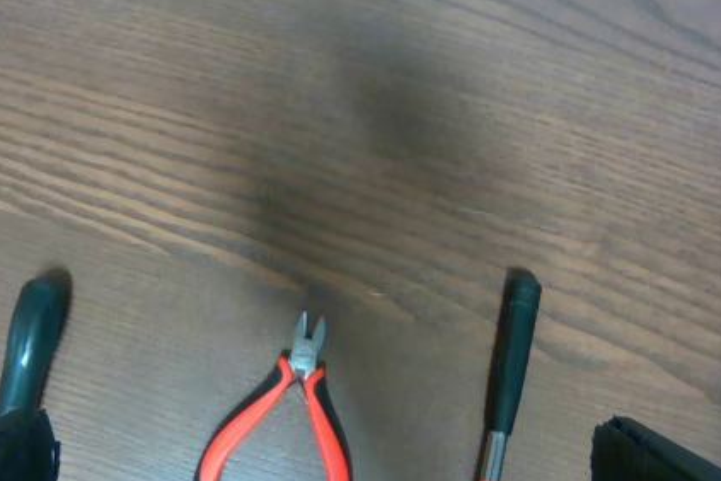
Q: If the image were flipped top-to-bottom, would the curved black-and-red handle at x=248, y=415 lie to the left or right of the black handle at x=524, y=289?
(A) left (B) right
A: A
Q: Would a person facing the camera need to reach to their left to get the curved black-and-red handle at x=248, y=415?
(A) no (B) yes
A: A
